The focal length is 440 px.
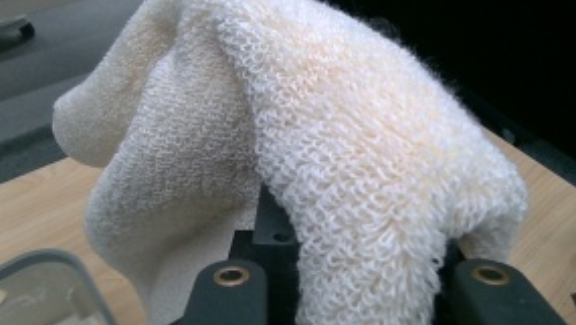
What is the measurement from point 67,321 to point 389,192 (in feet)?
1.218

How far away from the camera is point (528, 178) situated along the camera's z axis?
1.734ft

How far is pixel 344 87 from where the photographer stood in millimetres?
87

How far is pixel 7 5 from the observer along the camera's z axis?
1.198 meters

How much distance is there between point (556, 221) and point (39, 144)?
135.0 cm

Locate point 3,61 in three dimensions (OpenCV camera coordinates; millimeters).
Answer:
(-1036, -367, 1610)

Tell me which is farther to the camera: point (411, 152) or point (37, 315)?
point (37, 315)

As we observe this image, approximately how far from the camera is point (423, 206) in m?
0.076

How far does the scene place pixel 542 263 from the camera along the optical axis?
0.443m

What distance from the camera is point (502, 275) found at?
73 millimetres

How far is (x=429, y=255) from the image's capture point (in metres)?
0.075

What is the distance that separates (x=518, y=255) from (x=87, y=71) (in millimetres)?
1554

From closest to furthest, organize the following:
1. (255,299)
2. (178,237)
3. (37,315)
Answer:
(255,299)
(178,237)
(37,315)

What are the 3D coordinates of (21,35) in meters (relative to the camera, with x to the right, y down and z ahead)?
(-1.039, -0.495, 1.730)

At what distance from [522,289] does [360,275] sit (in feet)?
0.084

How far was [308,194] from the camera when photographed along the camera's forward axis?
0.080 meters

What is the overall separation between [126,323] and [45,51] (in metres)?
1.603

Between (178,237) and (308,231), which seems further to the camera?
(178,237)

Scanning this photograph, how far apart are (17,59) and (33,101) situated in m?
0.282

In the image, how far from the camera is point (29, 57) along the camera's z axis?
5.359 ft

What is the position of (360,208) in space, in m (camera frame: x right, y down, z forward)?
(0.013, 0.008, 0.076)

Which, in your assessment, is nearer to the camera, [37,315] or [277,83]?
[277,83]

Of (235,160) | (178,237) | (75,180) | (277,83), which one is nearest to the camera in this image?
(277,83)
